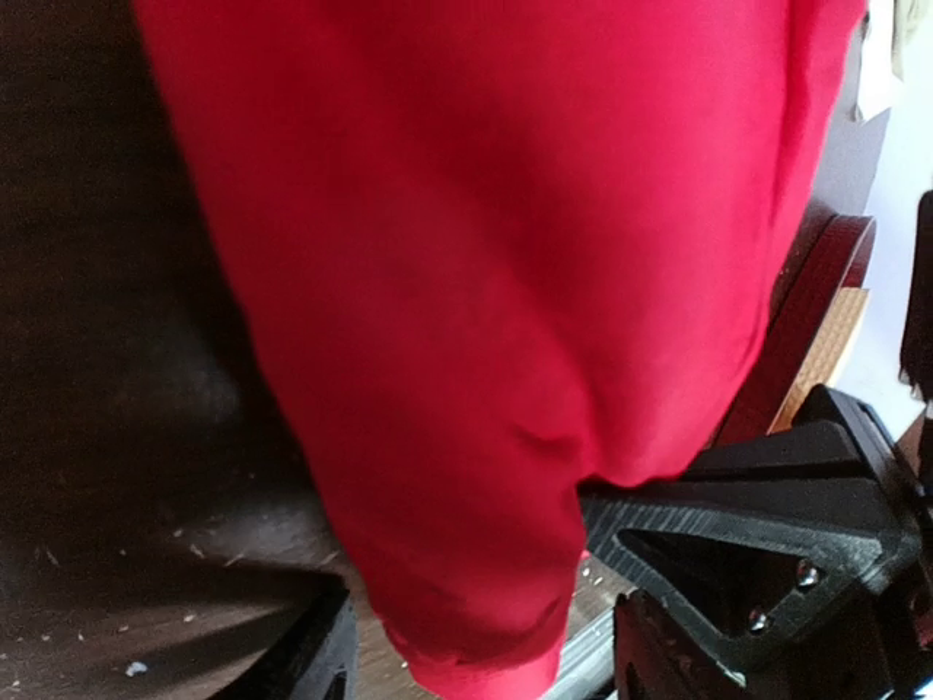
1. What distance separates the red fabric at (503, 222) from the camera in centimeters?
4.9cm
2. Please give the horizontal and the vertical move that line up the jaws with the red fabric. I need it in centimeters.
Right: 0.2cm / up: 7.9cm
